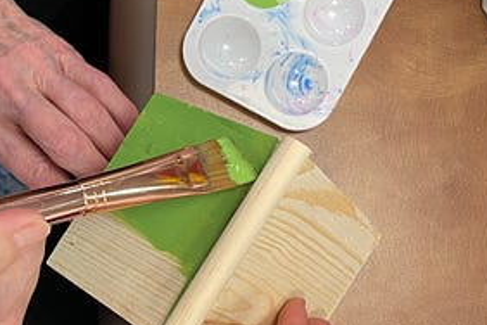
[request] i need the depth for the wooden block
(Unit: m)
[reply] 0.613
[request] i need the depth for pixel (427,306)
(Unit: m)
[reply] 0.664
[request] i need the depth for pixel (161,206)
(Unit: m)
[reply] 0.621
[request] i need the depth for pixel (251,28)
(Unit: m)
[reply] 0.675
